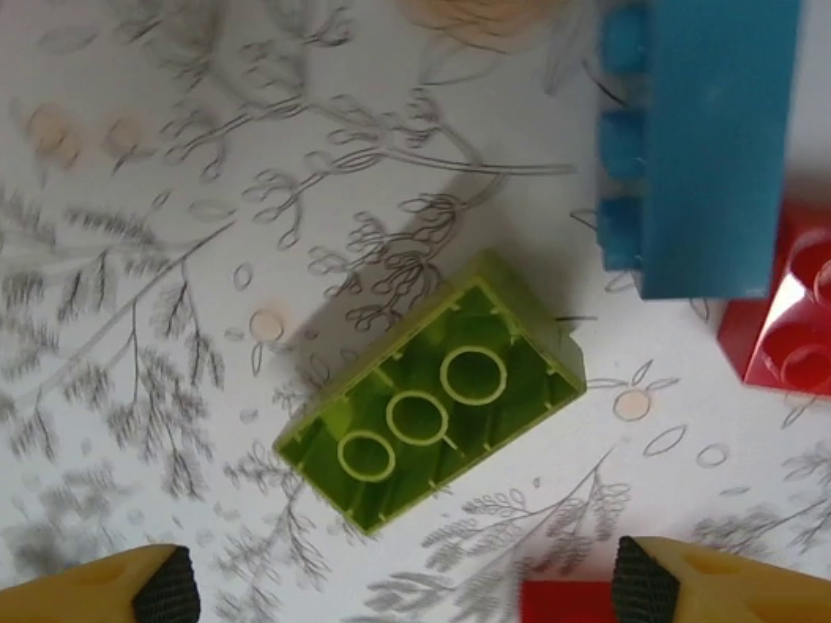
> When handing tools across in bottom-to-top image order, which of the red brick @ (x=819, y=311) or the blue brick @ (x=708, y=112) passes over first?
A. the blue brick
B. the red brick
B
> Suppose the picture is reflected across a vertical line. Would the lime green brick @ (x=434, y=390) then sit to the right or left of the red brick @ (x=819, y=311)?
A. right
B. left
A
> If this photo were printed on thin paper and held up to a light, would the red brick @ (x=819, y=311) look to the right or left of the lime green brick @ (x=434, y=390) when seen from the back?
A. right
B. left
B
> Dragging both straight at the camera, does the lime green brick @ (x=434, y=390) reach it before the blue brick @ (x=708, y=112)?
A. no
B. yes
A
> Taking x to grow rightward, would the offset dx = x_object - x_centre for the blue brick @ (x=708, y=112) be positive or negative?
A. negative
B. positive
B
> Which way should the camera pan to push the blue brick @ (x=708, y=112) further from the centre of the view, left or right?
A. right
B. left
B
